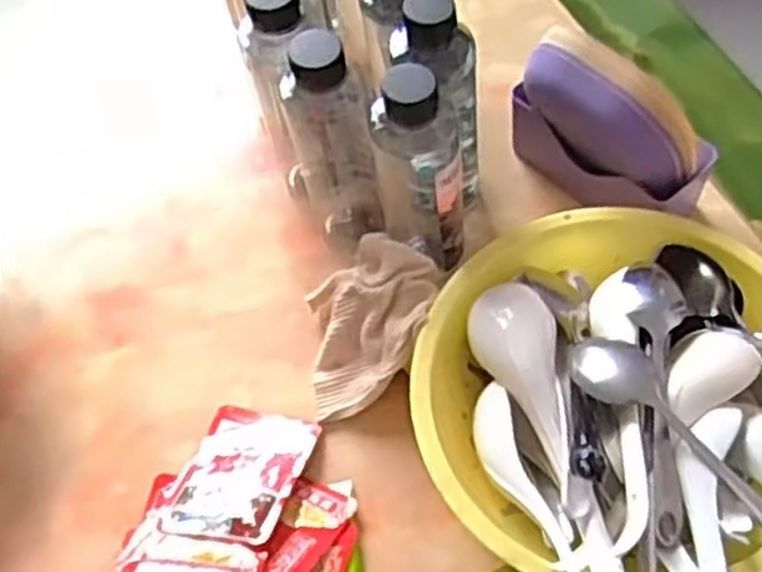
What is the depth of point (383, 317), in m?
0.59
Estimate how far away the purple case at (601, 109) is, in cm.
62.5
